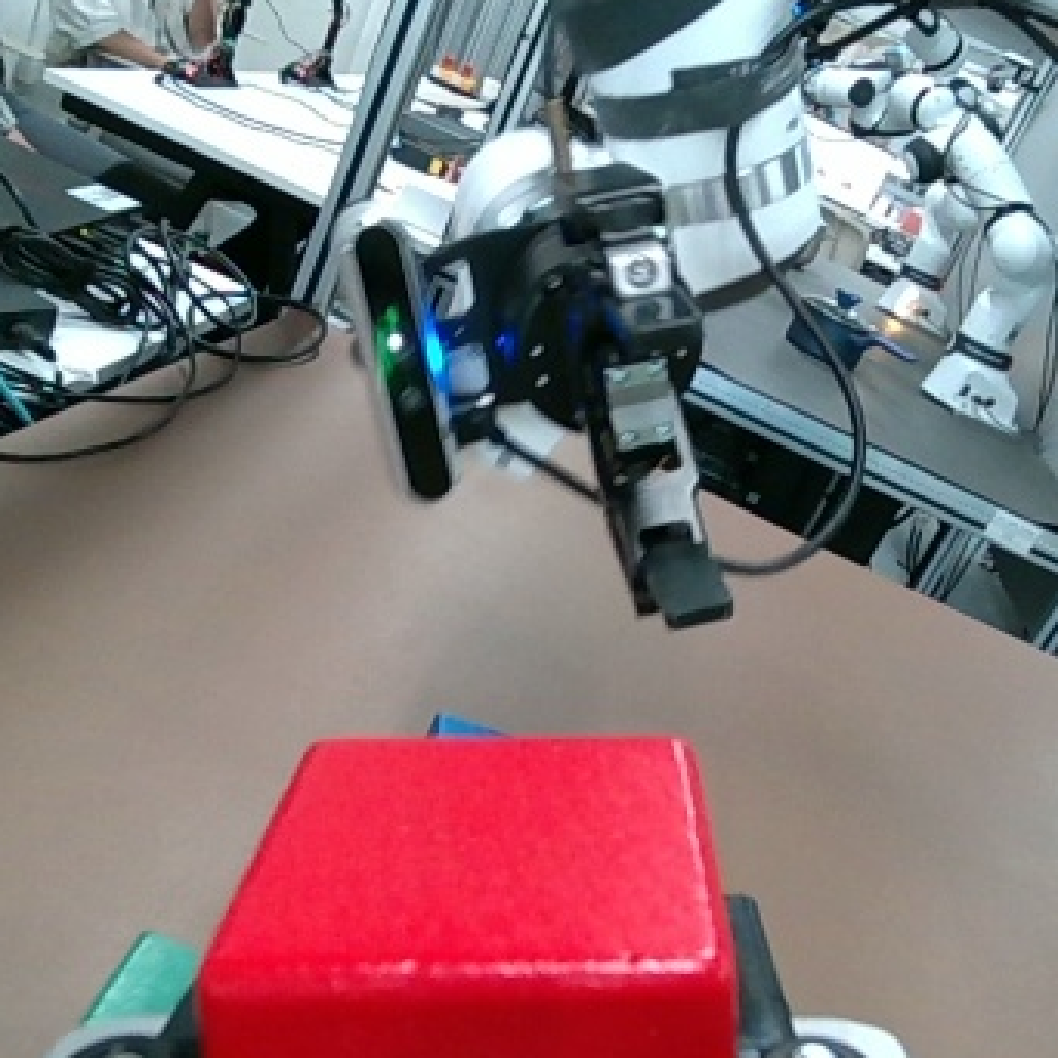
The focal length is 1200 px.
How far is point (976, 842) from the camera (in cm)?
90.1
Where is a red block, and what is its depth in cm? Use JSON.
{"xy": [471, 972], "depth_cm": 11.1}
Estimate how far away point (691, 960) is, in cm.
11.2
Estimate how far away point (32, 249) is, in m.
1.10
